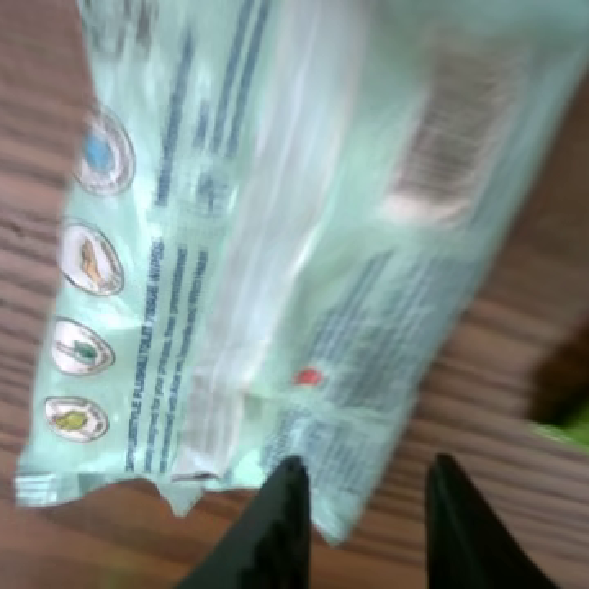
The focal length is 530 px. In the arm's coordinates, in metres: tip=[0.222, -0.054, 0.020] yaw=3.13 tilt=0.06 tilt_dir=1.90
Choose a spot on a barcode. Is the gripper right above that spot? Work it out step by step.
Barcode: pixel (432, 195)
Where the gripper would land: (364, 362)
Gap right in the image ≈ 0.014 m
Gap up in the image ≈ 0.041 m
Image right, in the arm's axes = (cos(yaw), sin(yaw)) = (cos(3.13), sin(3.13)) = (-1.000, 0.012)
Image up, in the arm's axes = (-sin(yaw), cos(yaw)) = (-0.012, -1.000)
Move = gap right * image right + gap up * image up = 0.014 * (-1.000, 0.012) + 0.041 * (-0.012, -1.000) = (-0.014, -0.041) m
Goal = tip + move = (0.222, -0.054) + (-0.014, -0.041) = (0.208, -0.095) m
Length of the move = sqrt((-0.014)^2 + (-0.041)^2) = 0.043 m
Lined up (within 0.02 m)? 0.043 >= 0.02, so no
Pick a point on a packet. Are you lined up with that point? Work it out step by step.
Packet: pixel (321, 136)
Where the gripper would land: (364, 362)
Gap right in the image ≈ -0.008 m
Gap up in the image ≈ 0.053 m
Image right, in the arm's axes = (cos(yaw), sin(yaw)) = (cos(3.13), sin(3.13)) = (-1.000, 0.012)
Image up, in the arm's axes = (-sin(yaw), cos(yaw)) = (-0.012, -1.000)
Move = gap right * image right + gap up * image up = -0.008 * (-1.000, 0.012) + 0.053 * (-0.012, -1.000) = (0.007, -0.053) m
Goal = tip + move = (0.222, -0.054) + (0.007, -0.053) = (0.229, -0.107) m
Length of the move = sqrt(0.007^2 + (-0.053)^2) = 0.053 m
Lined up (within 0.02 m)? 0.053 >= 0.02, so no
